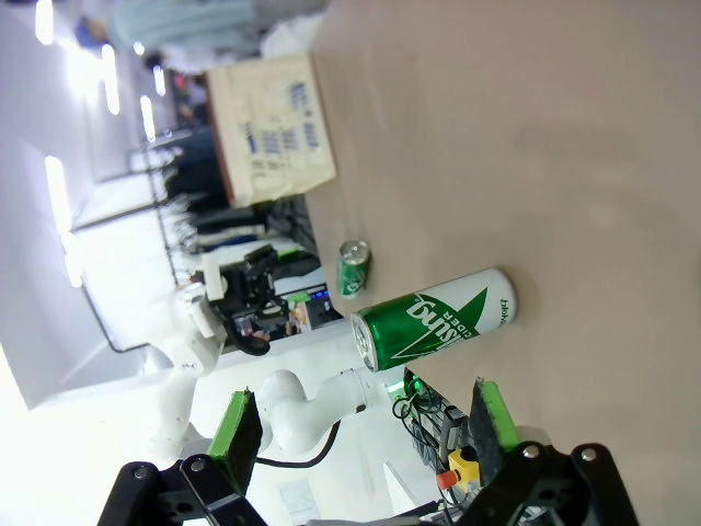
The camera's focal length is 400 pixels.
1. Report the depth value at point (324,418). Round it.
36 inches
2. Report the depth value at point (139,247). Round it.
82 inches
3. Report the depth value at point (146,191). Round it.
89 inches
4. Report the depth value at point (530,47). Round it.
9 inches
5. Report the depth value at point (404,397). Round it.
35 inches
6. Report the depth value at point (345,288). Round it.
30 inches
